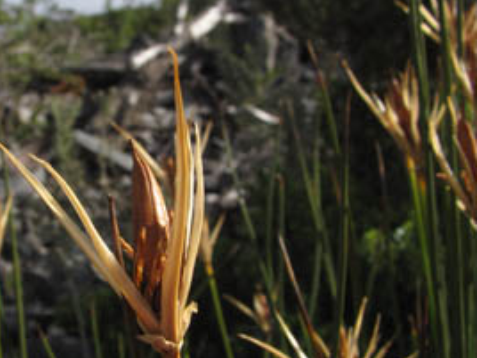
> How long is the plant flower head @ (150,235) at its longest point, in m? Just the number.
0.030
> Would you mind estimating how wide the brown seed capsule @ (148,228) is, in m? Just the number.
0.003
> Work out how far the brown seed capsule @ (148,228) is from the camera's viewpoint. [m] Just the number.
0.102
